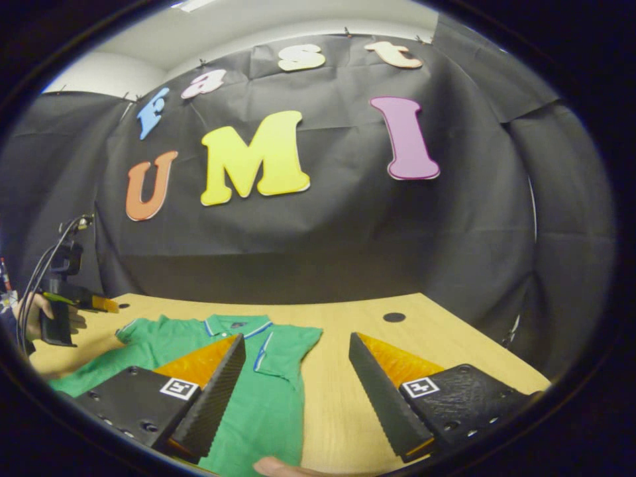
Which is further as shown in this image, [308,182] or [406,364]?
[308,182]

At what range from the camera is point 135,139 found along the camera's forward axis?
2.099 ft

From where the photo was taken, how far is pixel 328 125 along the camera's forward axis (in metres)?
0.539

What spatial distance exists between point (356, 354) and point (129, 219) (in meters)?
0.932

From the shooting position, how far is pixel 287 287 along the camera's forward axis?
579 millimetres

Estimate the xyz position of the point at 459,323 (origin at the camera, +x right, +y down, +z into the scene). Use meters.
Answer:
(0.326, 0.210, 0.361)

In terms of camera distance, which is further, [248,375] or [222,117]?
[222,117]

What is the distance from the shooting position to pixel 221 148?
0.576 m

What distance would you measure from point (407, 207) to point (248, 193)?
438 millimetres

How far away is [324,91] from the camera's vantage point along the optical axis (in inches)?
21.62

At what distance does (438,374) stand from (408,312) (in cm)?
46.0

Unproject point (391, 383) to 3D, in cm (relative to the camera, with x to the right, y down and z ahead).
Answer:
(3.7, 7.6, 7.2)

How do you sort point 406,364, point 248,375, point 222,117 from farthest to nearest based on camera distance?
point 222,117 > point 248,375 > point 406,364

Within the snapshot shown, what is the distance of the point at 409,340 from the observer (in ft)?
1.134

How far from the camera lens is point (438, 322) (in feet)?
1.275

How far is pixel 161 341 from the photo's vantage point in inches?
12.04

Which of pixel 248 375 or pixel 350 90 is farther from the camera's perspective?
pixel 350 90

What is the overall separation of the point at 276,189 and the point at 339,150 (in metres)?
0.212

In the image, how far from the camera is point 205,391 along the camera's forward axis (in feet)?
0.199

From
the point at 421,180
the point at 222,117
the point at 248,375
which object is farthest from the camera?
the point at 222,117

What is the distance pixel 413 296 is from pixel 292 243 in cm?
40.0

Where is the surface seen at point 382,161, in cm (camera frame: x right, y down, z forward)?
(17.5, -23.1, 51.0)

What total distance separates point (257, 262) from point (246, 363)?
323 millimetres
